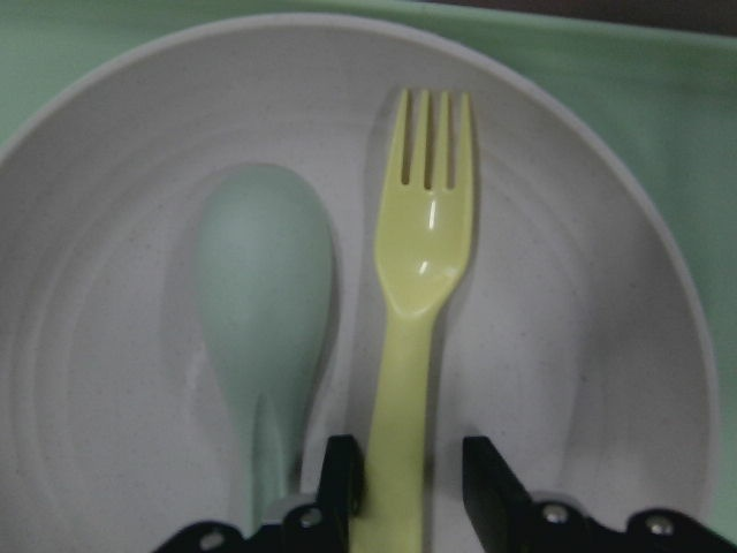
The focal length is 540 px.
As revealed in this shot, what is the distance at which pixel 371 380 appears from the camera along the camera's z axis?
153 millimetres

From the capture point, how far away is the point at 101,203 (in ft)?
0.475

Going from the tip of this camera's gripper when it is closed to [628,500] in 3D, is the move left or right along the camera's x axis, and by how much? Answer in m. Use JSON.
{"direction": "right", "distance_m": 0.055}

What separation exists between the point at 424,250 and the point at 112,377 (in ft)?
0.320

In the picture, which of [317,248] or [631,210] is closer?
[631,210]

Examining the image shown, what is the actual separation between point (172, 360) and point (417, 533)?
8.5 centimetres

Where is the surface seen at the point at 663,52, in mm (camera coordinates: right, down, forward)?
(78, -60, 142)

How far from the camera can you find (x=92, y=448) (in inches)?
6.25

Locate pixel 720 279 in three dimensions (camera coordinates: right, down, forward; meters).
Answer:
(0.097, 0.000, 0.148)

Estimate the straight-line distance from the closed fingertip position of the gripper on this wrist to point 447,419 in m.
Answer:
0.021

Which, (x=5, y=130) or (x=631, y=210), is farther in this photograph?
(x=5, y=130)

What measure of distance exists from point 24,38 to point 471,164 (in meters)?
0.132

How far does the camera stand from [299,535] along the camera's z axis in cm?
10.7

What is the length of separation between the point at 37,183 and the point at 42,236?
0.050 ft

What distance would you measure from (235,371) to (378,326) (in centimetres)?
4.2

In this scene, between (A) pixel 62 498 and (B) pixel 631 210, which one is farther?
(A) pixel 62 498

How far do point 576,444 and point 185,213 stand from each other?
12.6cm

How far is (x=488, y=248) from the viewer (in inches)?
5.77

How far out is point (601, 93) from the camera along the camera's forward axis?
5.74 inches

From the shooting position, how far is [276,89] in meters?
0.137

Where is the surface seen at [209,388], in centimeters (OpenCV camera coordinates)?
(-4.7, 3.2, 15.5)

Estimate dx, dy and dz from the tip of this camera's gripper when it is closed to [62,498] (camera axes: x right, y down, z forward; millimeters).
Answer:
(-105, 9, 0)

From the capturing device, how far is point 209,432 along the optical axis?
156 mm

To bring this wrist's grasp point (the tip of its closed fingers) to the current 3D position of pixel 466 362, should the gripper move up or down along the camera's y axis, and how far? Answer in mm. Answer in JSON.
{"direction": "up", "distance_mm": 34}

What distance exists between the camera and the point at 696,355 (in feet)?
0.406
